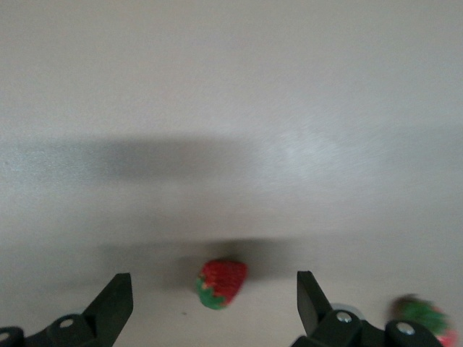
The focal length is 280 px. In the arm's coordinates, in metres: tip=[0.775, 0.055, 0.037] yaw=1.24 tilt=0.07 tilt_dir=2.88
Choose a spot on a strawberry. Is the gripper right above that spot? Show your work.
Strawberry: at (221, 278)
Where the gripper would land: (218, 253)
Error right in the image ≈ 0.003 m
Error up in the image ≈ -0.011 m
Image right, in the arm's axes = (cos(yaw), sin(yaw)) = (cos(1.24), sin(1.24)) = (0.325, 0.946)
Image up, in the arm's axes = (-sin(yaw), cos(yaw)) = (-0.946, 0.325)
Move = error right × image right + error up × image up = 0.003 × (0.325, 0.946) + (-0.011) × (-0.946, 0.325) = (0.011, -0.001) m
Goal = tip + move = (0.775, 0.055) + (0.011, -0.001) = (0.786, 0.054) m
Length of the move = √(0.011² + (-0.001)²) = 0.011 m
Lined up (within 0.02 m)? 0.011 < 0.02, so yes
